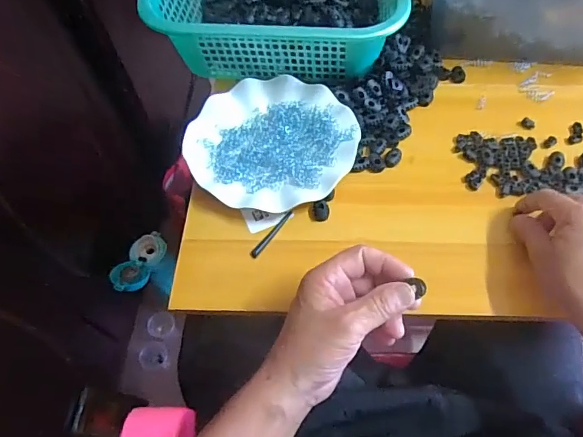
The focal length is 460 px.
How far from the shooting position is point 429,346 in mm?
518

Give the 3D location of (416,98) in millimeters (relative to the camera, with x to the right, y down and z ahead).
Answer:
(151, -145, 543)

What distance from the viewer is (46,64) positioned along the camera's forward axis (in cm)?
64.0

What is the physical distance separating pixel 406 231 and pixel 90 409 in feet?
1.87

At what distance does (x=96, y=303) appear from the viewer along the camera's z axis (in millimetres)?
763

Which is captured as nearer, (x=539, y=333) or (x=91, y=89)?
(x=539, y=333)

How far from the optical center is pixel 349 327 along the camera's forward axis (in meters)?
0.32

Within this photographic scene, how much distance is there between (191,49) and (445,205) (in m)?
0.34

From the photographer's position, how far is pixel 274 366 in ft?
1.08

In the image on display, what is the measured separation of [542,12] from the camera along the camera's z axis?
1.932ft

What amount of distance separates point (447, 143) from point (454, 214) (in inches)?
3.39

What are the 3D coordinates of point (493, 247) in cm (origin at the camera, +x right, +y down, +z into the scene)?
(20.0, 2.9, 44.2)

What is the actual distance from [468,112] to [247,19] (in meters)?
0.31

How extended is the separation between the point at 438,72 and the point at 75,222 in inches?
22.18

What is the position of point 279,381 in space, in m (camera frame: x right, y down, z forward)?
(-0.008, 0.115, 0.324)

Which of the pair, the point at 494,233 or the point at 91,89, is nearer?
the point at 494,233

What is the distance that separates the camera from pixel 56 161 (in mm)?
672

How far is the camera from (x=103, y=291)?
30.63 inches

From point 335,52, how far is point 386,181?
6.12 inches

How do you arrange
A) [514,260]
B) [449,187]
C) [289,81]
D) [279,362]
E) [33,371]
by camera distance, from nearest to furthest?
[279,362]
[514,260]
[449,187]
[289,81]
[33,371]

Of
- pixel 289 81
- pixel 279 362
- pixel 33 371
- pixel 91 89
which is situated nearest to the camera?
pixel 279 362

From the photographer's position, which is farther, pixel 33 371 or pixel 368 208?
pixel 33 371

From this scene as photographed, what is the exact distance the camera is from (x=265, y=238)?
473 millimetres
